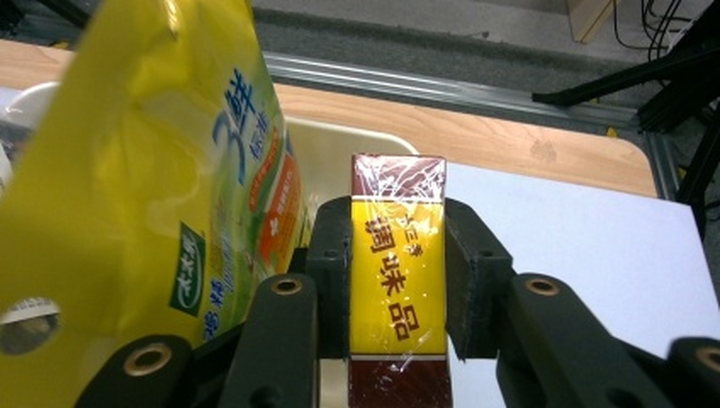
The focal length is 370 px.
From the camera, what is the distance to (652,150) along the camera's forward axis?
107.3 centimetres

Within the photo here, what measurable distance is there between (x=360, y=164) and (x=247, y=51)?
0.053 metres

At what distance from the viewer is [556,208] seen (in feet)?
0.973

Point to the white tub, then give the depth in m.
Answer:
[340,148], 0.216 m

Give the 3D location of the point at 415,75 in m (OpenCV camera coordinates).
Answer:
(0.181, -0.412, 1.173)

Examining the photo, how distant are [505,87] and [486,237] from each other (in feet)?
4.057

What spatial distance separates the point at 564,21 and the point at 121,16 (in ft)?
5.279

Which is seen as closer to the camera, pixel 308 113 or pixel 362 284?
pixel 362 284

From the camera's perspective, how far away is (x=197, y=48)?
86 millimetres

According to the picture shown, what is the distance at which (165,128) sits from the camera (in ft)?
0.256

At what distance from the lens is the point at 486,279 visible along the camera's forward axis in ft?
0.244

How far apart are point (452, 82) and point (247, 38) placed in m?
1.157

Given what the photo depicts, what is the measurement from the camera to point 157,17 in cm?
7.5

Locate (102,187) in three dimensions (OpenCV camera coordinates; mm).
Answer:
(-43, -3, 61)

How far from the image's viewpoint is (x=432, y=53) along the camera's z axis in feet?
4.013

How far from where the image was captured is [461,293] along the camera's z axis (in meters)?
0.079

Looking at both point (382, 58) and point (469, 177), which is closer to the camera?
point (469, 177)
